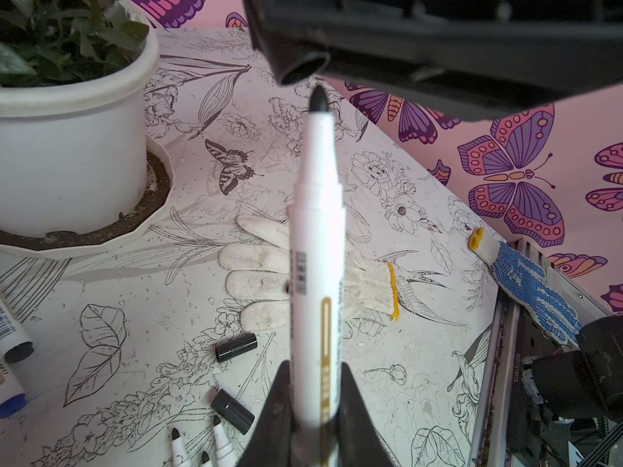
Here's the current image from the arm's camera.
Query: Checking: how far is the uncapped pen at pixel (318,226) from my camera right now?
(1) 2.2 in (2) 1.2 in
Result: 1
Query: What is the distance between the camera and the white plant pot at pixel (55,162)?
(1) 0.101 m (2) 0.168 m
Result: 2
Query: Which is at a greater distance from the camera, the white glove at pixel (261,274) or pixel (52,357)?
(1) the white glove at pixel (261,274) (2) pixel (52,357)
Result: 1
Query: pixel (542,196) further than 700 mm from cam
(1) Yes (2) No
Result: 2
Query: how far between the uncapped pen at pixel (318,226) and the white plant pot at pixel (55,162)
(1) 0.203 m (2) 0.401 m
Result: 1
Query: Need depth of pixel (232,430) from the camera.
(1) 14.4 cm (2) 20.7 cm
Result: 2
